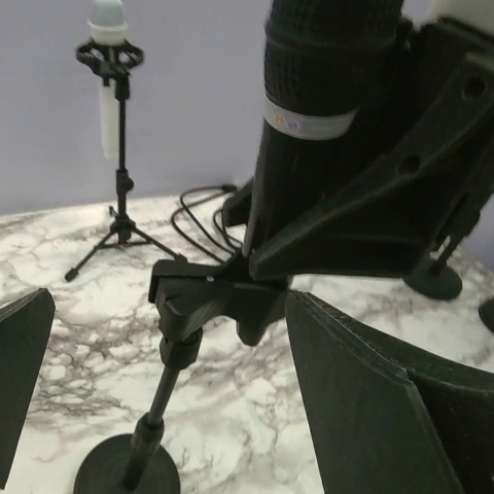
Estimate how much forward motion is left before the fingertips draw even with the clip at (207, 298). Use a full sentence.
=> To be level with the clip at (207, 298), the gripper must still advance 0.037 m.
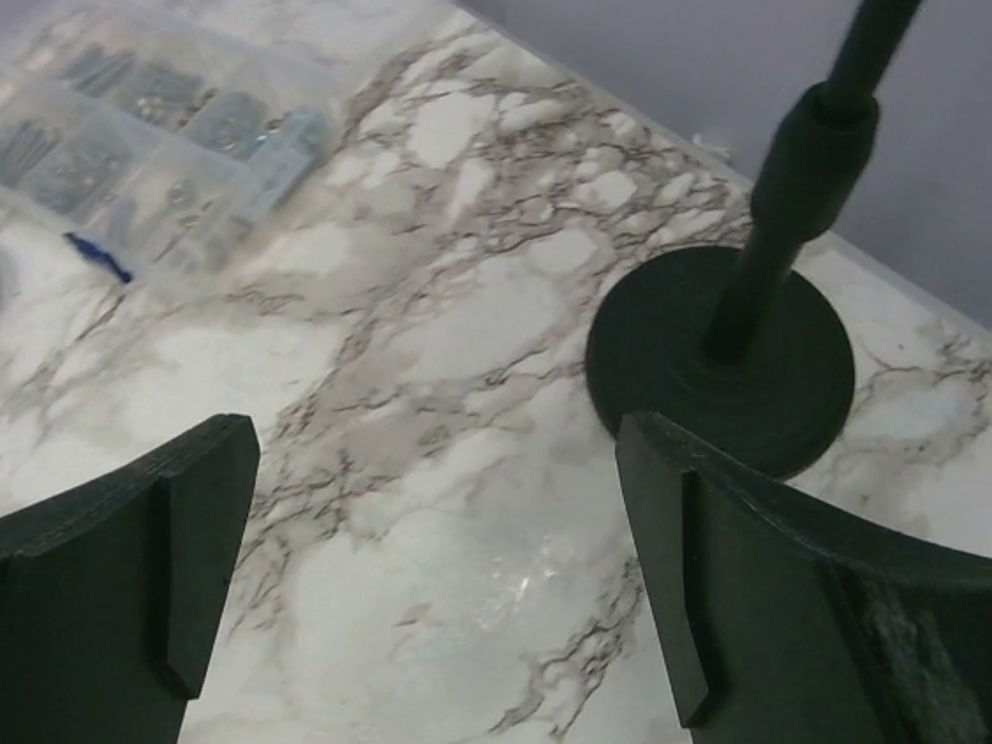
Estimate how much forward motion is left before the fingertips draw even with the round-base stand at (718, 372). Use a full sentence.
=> To be level with the round-base stand at (718, 372), the gripper must still advance 0.091 m.
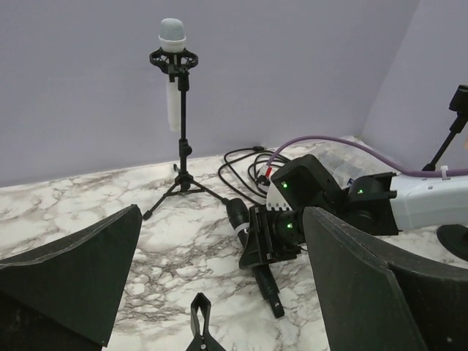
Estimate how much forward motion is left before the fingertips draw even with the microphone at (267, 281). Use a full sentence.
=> To be level with the microphone at (267, 281), the gripper must still advance 0.101 m.
